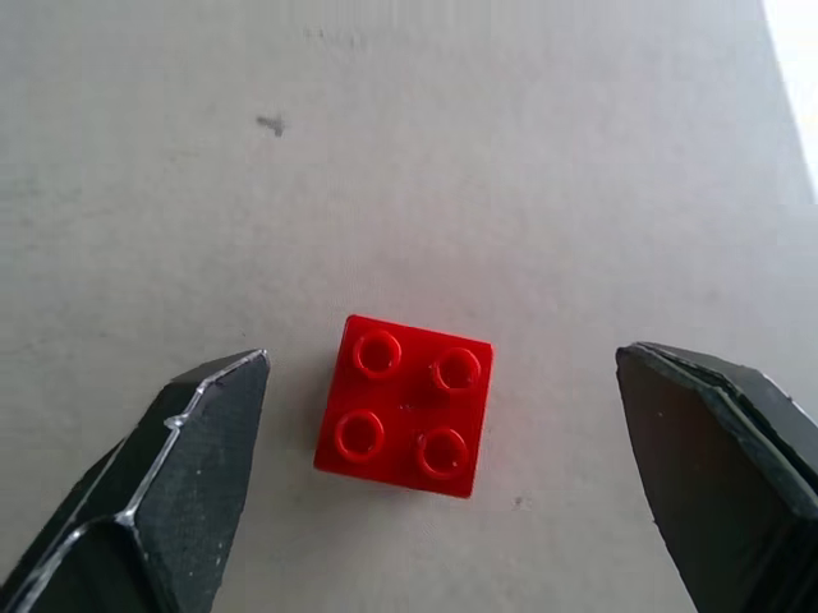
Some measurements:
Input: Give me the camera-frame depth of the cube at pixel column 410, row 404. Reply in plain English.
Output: The cube at pixel column 410, row 404 appears at a camera distance of 10.2 cm.
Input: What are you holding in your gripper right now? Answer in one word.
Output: nothing
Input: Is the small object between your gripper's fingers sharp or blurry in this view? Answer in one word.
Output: sharp
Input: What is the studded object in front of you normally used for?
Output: building toy structures
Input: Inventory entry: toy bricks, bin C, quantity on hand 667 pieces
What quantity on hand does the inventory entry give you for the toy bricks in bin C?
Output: 667 pieces
